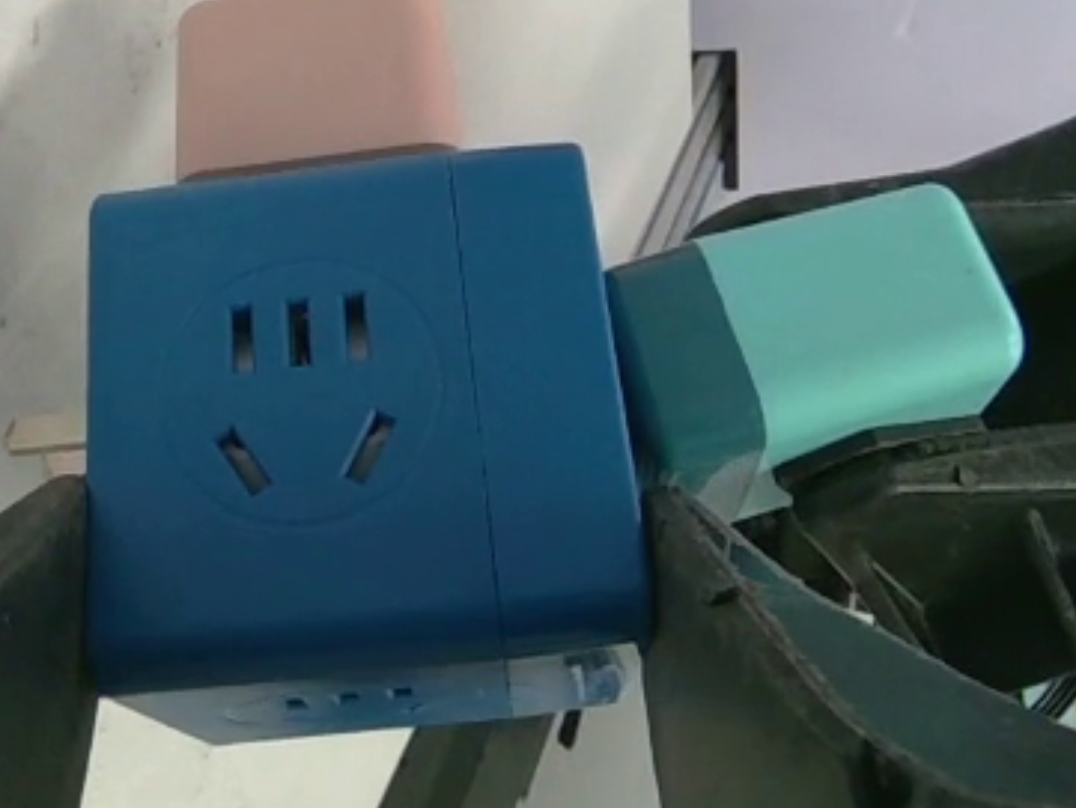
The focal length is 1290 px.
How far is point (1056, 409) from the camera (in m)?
0.210
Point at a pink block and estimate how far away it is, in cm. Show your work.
Location: (314, 61)
Endpoints: (179, 91), (451, 57)
Apparent span = sqrt((451 - 179)^2 + (91 - 57)^2) = 274 px
True span ≈ 3.9 cm
Depth = focal length * true span / apparent span = 1290 * 3.9 / 274 = 18.4 cm
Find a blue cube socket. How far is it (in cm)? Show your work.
Location: (365, 508)
Endpoints: (90, 473), (624, 420)
Apparent span = sqrt((624 - 90)^2 + (473 - 420)^2) = 537 px
True span ≈ 5.6 cm
Depth = focal length * true span / apparent span = 1290 * 5.6 / 537 = 13.5 cm
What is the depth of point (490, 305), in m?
0.140
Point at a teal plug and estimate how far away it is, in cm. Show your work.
Location: (821, 326)
Endpoints: (774, 222), (846, 437)
Apparent span = sqrt((846 - 774)^2 + (437 - 222)^2) = 227 px
True span ≈ 2.6 cm
Depth = focal length * true span / apparent span = 1290 * 2.6 / 227 = 14.8 cm
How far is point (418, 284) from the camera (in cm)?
14.1
